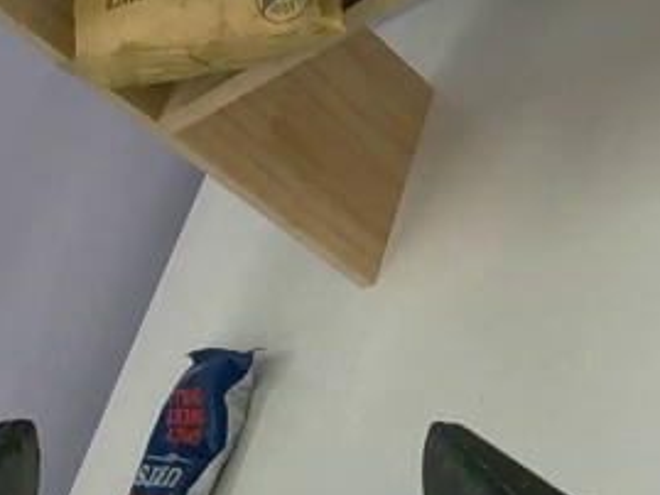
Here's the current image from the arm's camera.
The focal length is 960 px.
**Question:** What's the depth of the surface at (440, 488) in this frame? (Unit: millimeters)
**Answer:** 142mm

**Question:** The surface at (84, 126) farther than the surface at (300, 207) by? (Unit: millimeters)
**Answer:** 360mm

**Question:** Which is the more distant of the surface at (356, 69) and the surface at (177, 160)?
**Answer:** The surface at (177, 160)

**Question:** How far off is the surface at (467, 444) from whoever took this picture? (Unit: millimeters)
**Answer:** 135mm

